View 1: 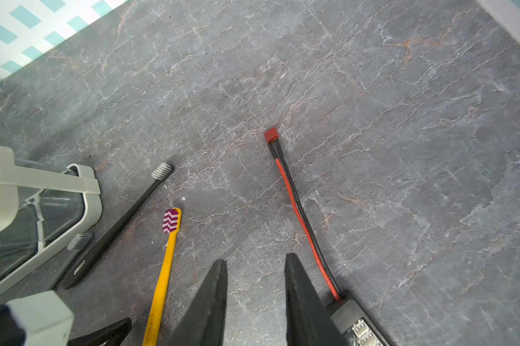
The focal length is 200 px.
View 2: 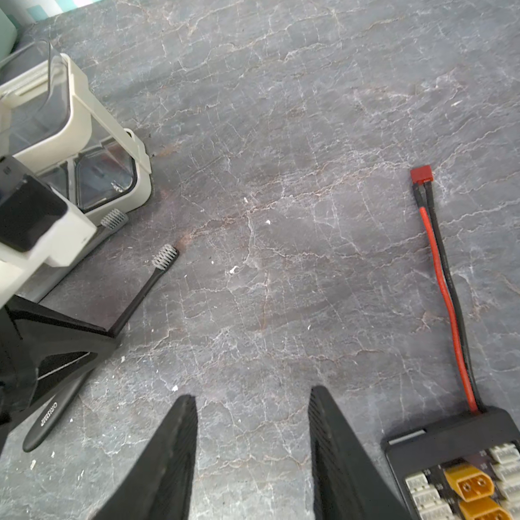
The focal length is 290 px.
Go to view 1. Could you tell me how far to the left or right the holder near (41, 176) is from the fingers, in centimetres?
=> 22.7 cm to the left
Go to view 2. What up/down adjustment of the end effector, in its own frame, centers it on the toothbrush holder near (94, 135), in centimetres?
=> 6.2 cm up
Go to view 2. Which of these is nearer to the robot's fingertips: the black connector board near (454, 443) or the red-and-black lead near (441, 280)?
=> The black connector board
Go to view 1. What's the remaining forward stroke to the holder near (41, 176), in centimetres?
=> About 12.1 cm
